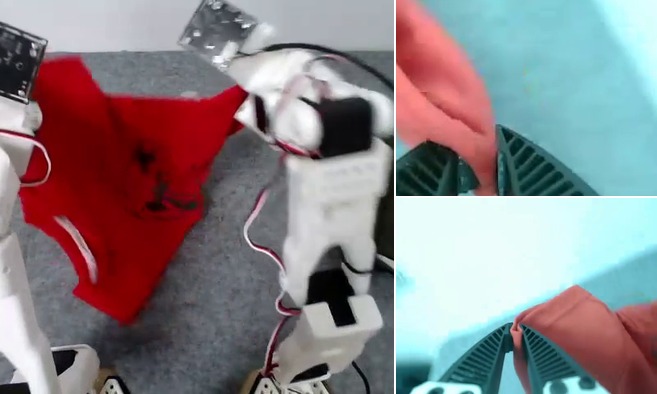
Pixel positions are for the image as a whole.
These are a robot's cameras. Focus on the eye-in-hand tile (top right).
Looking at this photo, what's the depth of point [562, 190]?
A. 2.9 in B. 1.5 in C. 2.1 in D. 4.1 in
D. 4.1 in
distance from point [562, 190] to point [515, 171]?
0.5 in
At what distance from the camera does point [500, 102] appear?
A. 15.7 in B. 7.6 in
A. 15.7 in
